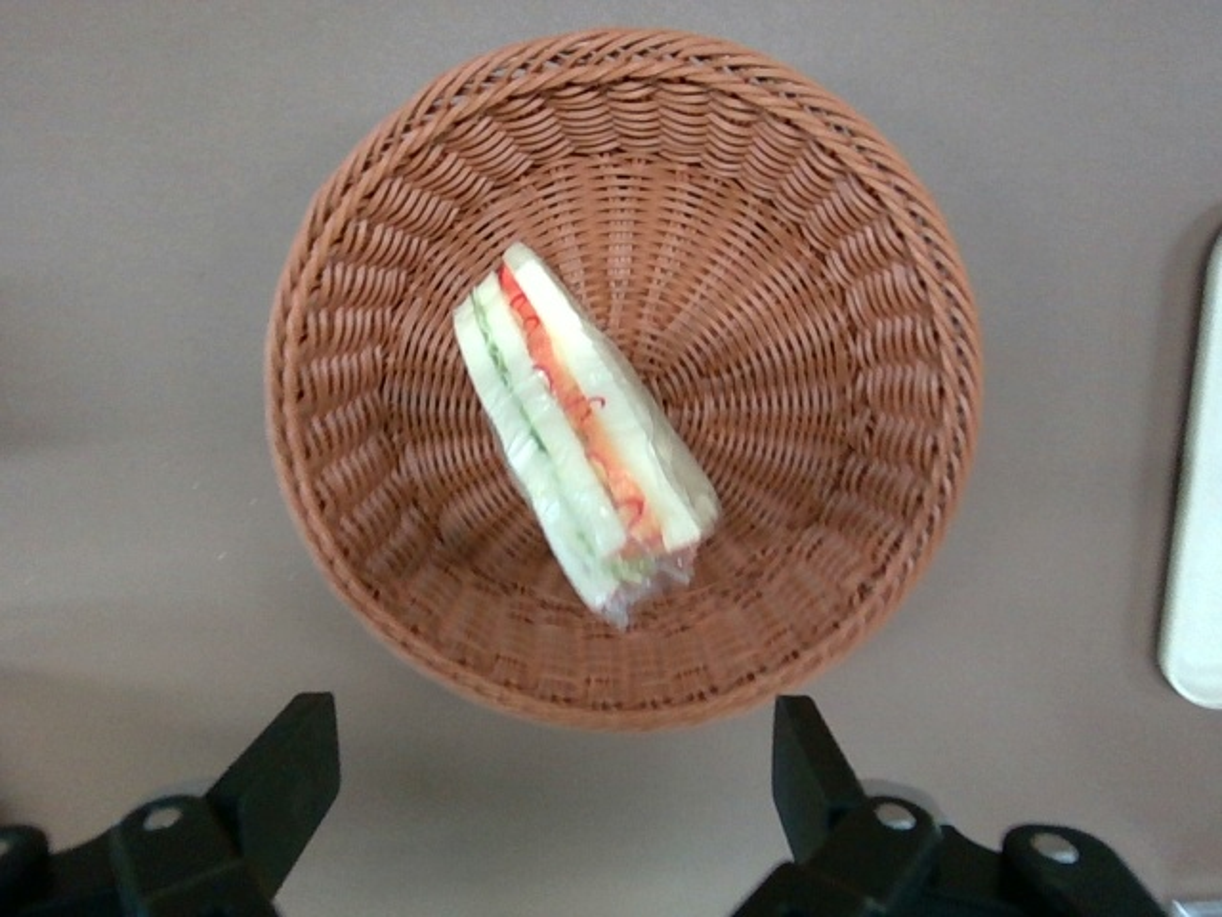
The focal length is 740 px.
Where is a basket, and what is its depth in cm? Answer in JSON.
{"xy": [749, 239], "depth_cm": 32.2}
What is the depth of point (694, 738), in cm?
41.5
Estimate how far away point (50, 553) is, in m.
0.380
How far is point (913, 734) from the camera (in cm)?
41.5
